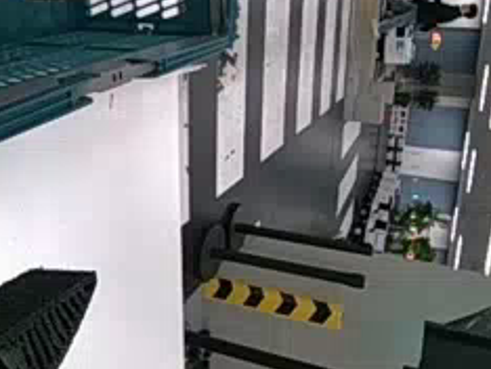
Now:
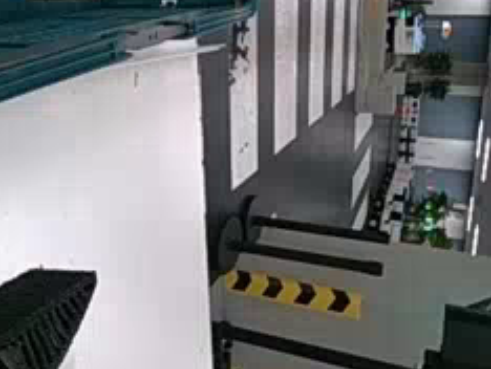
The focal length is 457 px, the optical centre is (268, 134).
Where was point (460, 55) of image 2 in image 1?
[449, 66]
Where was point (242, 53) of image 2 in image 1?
[231, 60]
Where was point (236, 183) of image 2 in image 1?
[220, 191]
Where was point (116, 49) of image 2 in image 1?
[75, 96]
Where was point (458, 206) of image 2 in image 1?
[443, 216]
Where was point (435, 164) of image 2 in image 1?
[421, 173]
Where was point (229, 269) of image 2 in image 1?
[211, 277]
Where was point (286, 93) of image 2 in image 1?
[274, 100]
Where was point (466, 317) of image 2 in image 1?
[446, 335]
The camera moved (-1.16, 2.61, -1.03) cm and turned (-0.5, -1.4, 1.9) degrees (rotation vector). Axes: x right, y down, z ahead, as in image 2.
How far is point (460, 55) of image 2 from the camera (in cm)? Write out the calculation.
Match in image 1: (449, 66)
Lens distortion: small
Corrected for the turn = (449, 66) rotated by (0.5, 1.4, -1.9) degrees = (460, 55)
Parallax in x = 460 - 460 = 0 px, too small to triangulate
Depth by eye ≈ 1352.5 cm
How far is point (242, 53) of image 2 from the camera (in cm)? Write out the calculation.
Match in image 1: (231, 60)
Lens distortion: small
Corrected for the turn = (231, 60) rotated by (0.5, 1.4, -1.9) degrees = (240, 57)
Parallax in y = 57 - 53 = 4 px, too small to triangulate
Depth by eye ≈ 263.8 cm
